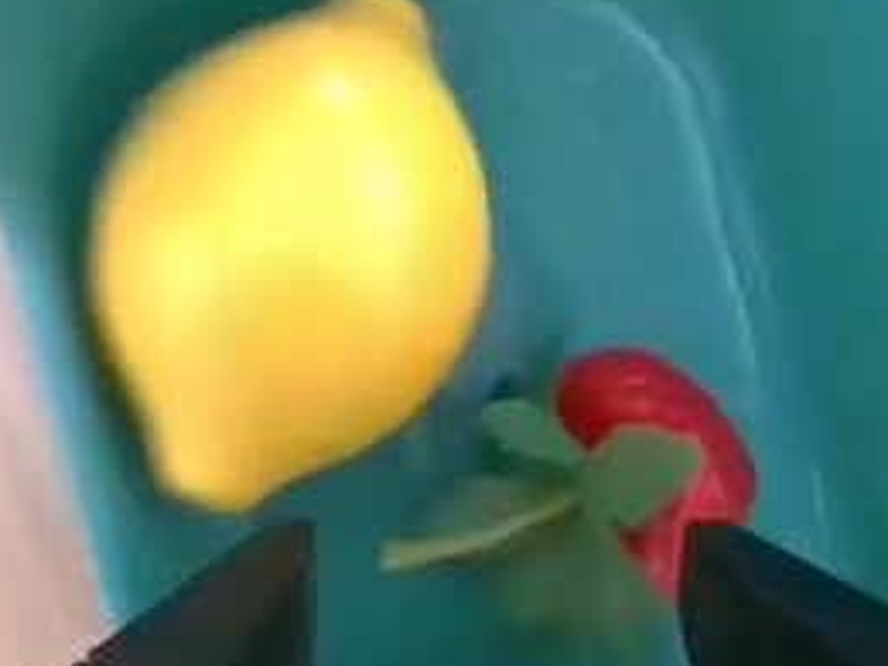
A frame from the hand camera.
A gripper closing on the yellow lemon needs an opening of about 0.042 meters.
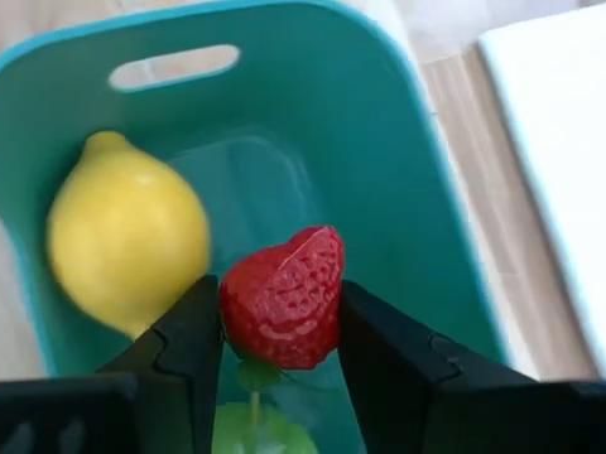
A gripper closing on the red strawberry needs an opening of about 0.028 meters.
